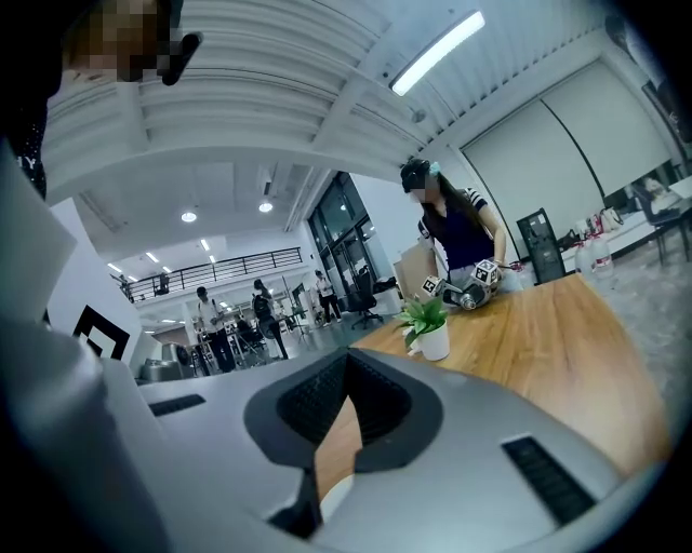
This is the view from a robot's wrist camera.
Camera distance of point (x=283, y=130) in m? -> 1.44 m
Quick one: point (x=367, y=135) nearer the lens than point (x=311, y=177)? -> yes
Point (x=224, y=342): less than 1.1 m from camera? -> no
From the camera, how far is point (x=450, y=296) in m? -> 0.73 m
